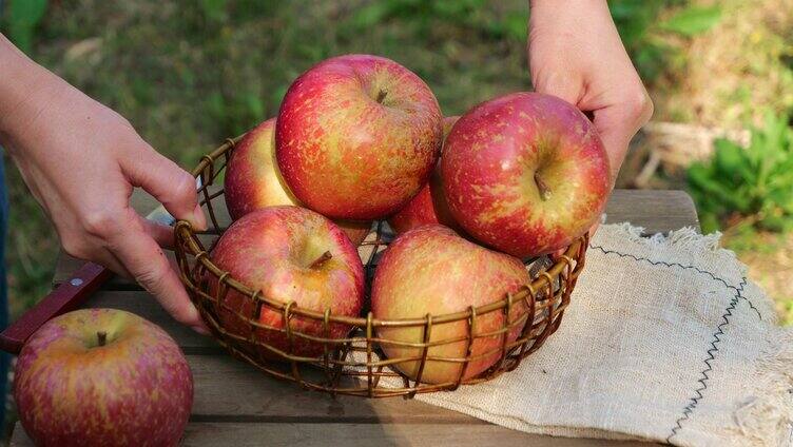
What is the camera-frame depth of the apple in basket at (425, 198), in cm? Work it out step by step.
Edge pixels: (460, 115), (395, 233)
Actual span parallel to the image plane ≈ 7.9 cm
Apparent span = √((460 − 395)² + (233 − 115)²) = 135 px
Focal length ≈ 1290 px
Distance from the camera = focal length × actual span ÷ apparent span = 1290 × 7.9 ÷ 135 = 75.5 cm
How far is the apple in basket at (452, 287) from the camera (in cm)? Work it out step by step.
Edge pixels: (439, 224), (439, 384)
Actual span parallel to the image plane ≈ 8.4 cm
Apparent span = 384 − 224 = 160 px
Distance from the camera = focal length × actual span ÷ apparent span = 1290 × 8.4 ÷ 160 = 67.7 cm
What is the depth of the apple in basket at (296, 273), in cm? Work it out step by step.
Edge pixels: (208, 281), (365, 281)
Actual span parallel to the image plane ≈ 8.3 cm
Apparent span = 365 − 208 = 157 px
Distance from the camera = focal length × actual span ÷ apparent span = 1290 × 8.3 ÷ 157 = 68.2 cm
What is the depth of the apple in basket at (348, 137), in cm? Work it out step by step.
Edge pixels: (275, 137), (441, 137)
Actual span parallel to the image plane ≈ 9.2 cm
Apparent span = 441 − 275 = 166 px
Distance from the camera = focal length × actual span ÷ apparent span = 1290 × 9.2 ÷ 166 = 71.5 cm
